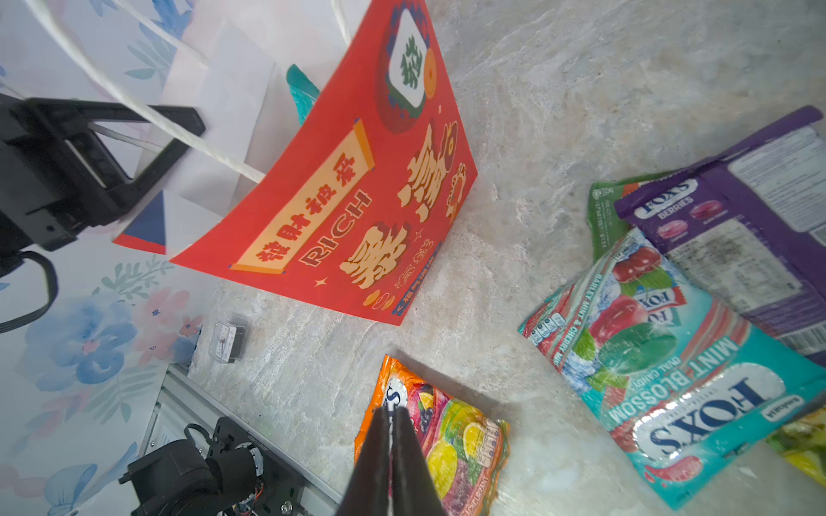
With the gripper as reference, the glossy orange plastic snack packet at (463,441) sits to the right.
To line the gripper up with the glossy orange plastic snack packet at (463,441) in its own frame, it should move 0.071 metres right and 0.184 metres down.
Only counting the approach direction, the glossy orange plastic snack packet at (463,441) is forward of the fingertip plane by 0.111 metres.
